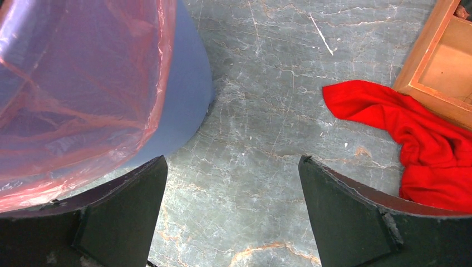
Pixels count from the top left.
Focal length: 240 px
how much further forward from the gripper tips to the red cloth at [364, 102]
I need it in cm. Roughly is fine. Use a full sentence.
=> In the pointing direction, the distance still to close between the jaws and the red cloth at [364, 102] is 13 centimeters.
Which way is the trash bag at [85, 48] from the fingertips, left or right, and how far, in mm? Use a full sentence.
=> For the fingers to line up with the trash bag at [85, 48], the hand should shift 56 millimeters left.
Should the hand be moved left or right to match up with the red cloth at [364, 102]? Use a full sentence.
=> The red cloth at [364, 102] is positioned to the gripper's right.
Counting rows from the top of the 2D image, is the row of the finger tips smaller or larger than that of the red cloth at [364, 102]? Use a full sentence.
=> The row number is larger for the finger tips.
